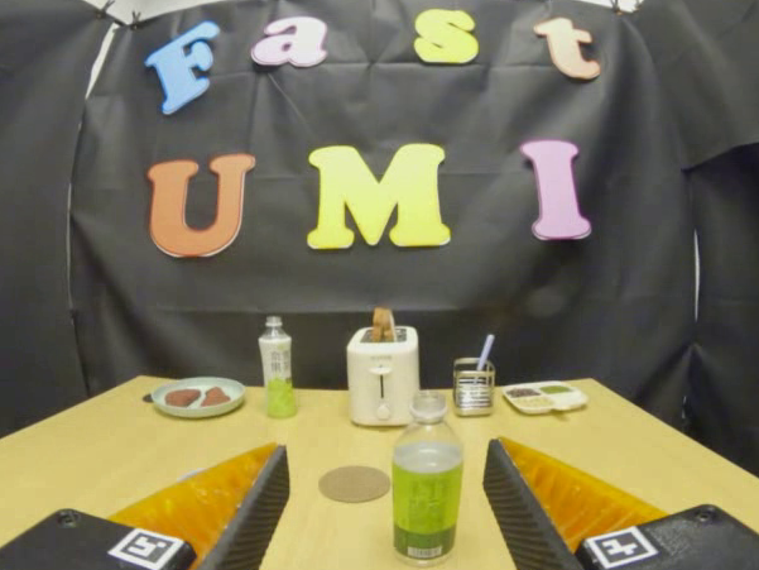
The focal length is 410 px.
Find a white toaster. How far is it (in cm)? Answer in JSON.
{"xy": [383, 374], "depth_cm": 66.8}
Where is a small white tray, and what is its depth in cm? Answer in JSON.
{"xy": [543, 397], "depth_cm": 71.2}
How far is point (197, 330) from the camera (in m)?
0.946
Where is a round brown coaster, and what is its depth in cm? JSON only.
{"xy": [354, 483], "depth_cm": 46.5}
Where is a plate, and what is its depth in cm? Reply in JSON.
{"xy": [198, 397], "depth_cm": 74.6}
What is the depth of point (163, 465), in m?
0.460
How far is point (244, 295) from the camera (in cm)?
95.4
